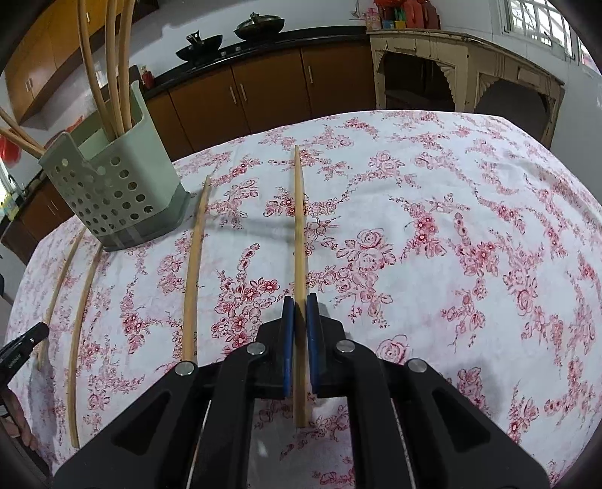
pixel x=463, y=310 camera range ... 4.3 in
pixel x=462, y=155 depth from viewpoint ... 8.4 in
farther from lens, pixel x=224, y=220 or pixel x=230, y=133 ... pixel x=230, y=133
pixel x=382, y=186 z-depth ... 7.5 in
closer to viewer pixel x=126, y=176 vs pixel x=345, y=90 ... pixel x=126, y=176
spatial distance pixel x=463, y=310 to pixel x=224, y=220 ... 7.6 in
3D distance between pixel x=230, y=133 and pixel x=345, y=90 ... 28.6 in
